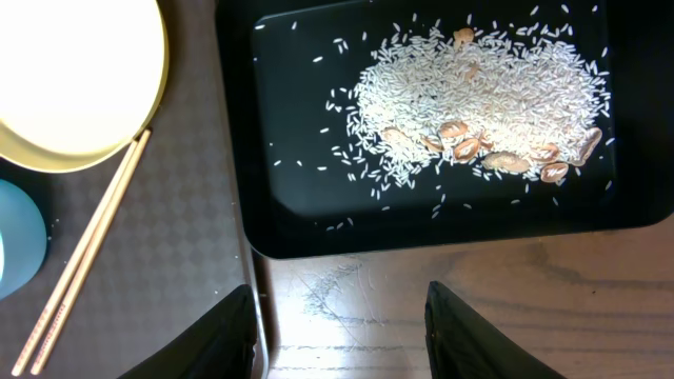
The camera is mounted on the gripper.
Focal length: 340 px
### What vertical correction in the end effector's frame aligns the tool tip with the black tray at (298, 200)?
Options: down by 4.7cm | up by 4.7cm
down by 4.7cm

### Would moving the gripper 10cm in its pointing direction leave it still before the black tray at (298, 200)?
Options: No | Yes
Yes

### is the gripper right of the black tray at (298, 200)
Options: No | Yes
Yes

